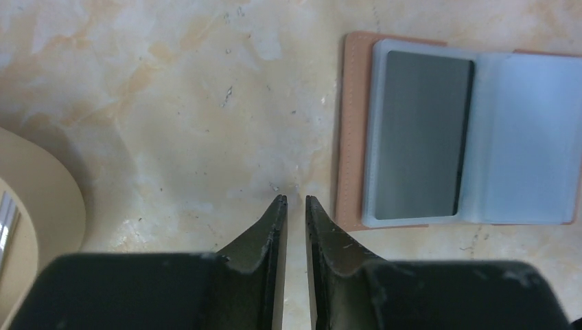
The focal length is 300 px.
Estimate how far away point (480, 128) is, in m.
0.161
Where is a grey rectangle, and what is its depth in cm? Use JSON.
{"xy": [429, 80], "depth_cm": 15.2}
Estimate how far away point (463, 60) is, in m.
0.155
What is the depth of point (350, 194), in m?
0.165
